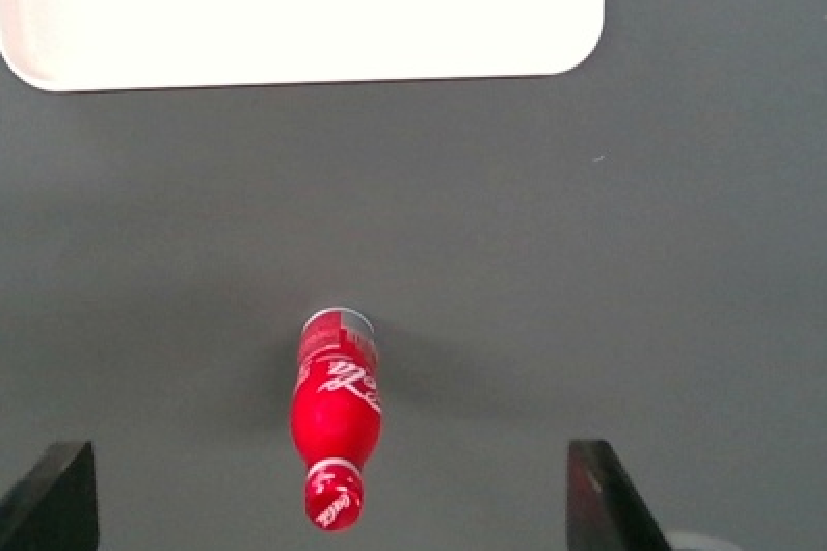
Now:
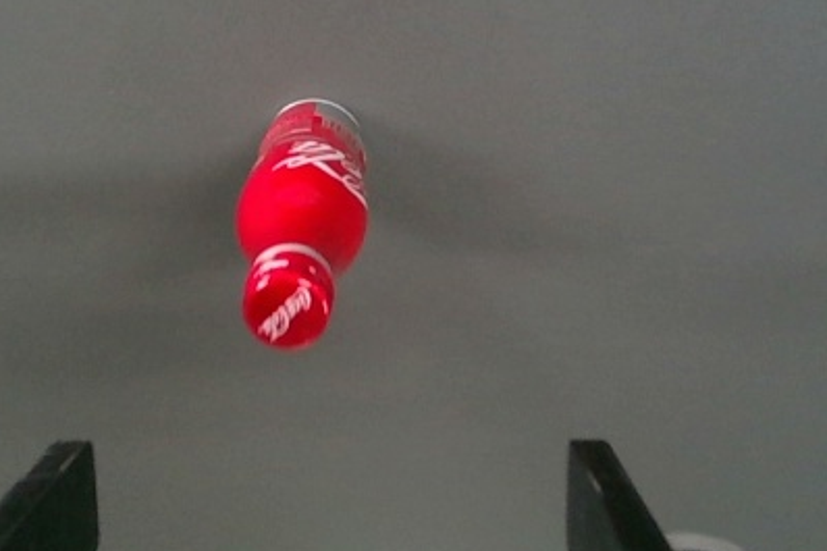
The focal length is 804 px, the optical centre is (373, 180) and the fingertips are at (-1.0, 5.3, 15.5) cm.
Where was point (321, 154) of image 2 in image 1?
[349, 376]
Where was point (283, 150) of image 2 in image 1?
[322, 370]
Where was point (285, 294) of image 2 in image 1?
[333, 498]
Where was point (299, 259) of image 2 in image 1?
[341, 471]
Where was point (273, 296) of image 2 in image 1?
[325, 499]
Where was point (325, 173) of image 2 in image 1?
[354, 395]
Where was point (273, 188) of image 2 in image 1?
[318, 408]
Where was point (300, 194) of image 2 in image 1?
[337, 416]
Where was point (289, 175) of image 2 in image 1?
[329, 398]
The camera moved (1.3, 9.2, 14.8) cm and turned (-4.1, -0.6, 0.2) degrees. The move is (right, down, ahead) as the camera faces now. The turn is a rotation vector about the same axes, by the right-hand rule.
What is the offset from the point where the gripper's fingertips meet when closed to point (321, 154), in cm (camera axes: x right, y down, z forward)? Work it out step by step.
Match in image 1: (349, 376)
Lens distortion: small
Without the rotation = (349, 376) rotated by (4.1, 0.6, -0.2) degrees = (358, 316)
Disparity in y = 316 − 154 = 162 px
Pixels from centre = 316 − 180 = 136 px
Depth = (focal length × move down − pixels from centre × move ahead) ÷ disparity = (804 × 9.2 − 136 × 14.8) ÷ 162 = (7396.8 − 2012.8) ÷ 162 = 5384 ÷ 162 = 33.2 cm
Right of the camera = (x − centre x) × depth ÷ focal length = (321 − 373) × 33.2 ÷ 804 = -2.1 cm
Down from the camera = (y − centre y) × depth ÷ focal length = (154 − 180) × 33.2 ÷ 804 = -1.1 cm
Offset = (right, down, depth) − fingertips = (-2.1, -1.1, 33.2) − (-1.0, 5.3, 15.5) = (-1.1, -6.4, 17.7) cm
Is that point where the fingertips would close? no
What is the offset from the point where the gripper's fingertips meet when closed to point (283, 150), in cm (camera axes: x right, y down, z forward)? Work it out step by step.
Match in image 1: (322, 370)
Lens distortion: small
Without the rotation = (322, 370) rotated by (4.1, 0.6, -0.2) degrees = (332, 310)
Disparity in y = 310 − 150 = 160 px
Pixels from centre = 310 − 180 = 130 px
Depth = (focal length × move down − pixels from centre × move ahead) ÷ disparity = (804 × 9.2 − 130 × 14.8) ÷ 160 = (7396.8 − 1924) ÷ 160 = 5472.8 ÷ 160 = 34.2 cm
Right of the camera = (x − centre x) × depth ÷ focal length = (283 − 373) × 34.2 ÷ 804 = -3.8 cm
Down from the camera = (y − centre y) × depth ÷ focal length = (150 − 180) × 34.2 ÷ 804 = -1.3 cm
Offset = (right, down, depth) − fingertips = (-3.8, -1.3, 34.2) − (-1.0, 5.3, 15.5) = (-2.8, -6.6, 18.7) cm
Is that point where the fingertips would close? no
